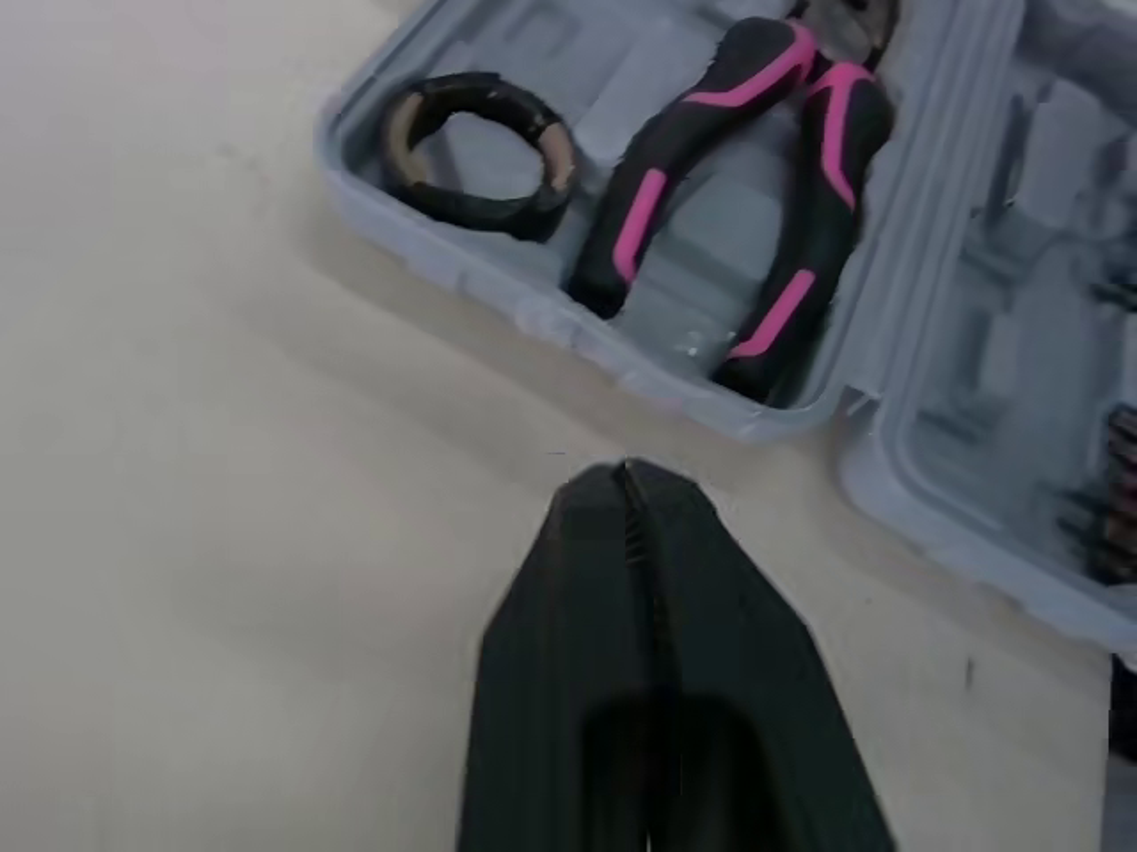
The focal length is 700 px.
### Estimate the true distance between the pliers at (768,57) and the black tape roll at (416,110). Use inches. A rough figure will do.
4

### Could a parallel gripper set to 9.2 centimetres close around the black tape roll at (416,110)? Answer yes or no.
Yes.

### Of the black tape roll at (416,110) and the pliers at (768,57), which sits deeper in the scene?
pliers

